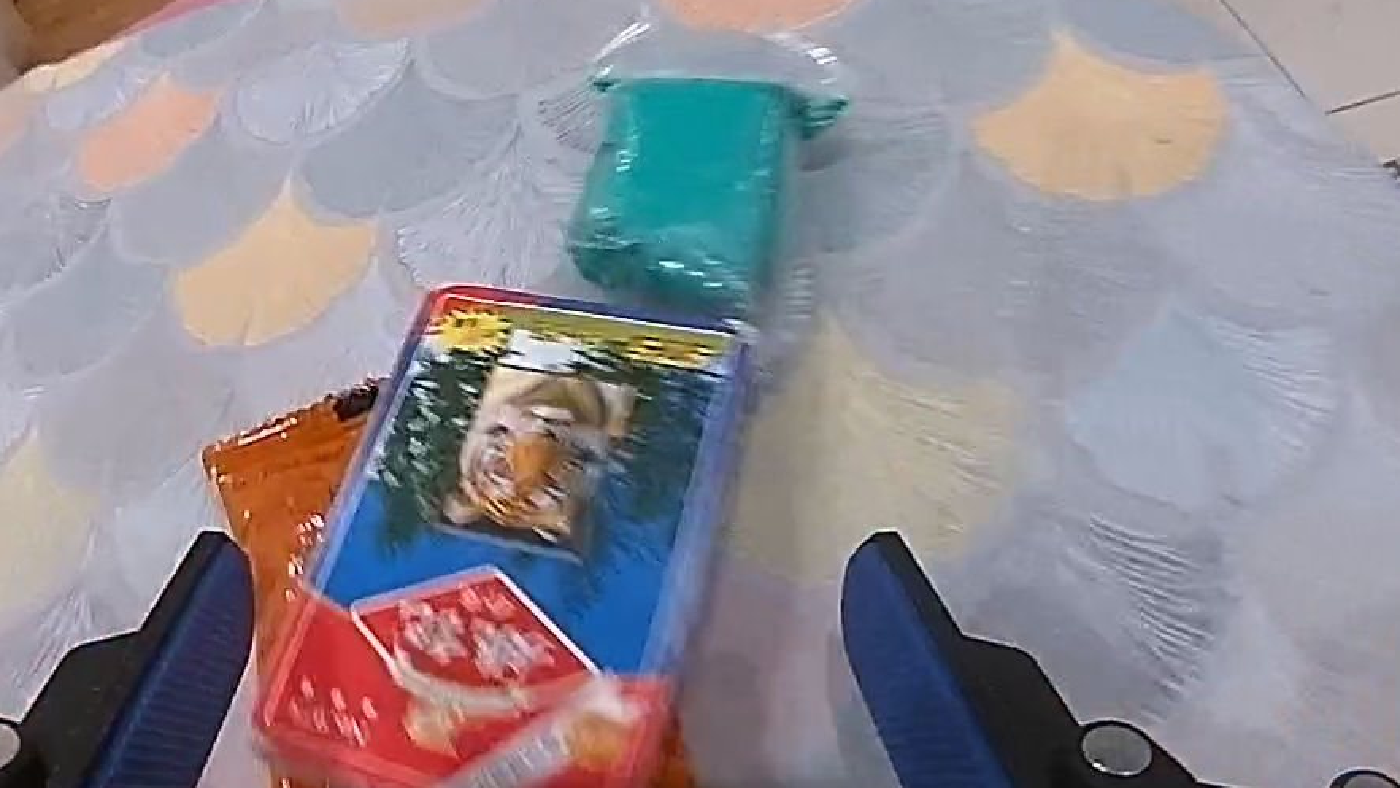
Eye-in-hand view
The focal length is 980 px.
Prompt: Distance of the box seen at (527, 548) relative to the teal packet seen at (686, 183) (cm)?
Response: 7.3 cm

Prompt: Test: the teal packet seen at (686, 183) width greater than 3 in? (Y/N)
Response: N

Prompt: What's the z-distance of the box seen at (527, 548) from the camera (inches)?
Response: 5.6 in

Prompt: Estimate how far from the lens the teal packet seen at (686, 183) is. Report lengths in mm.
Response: 176 mm

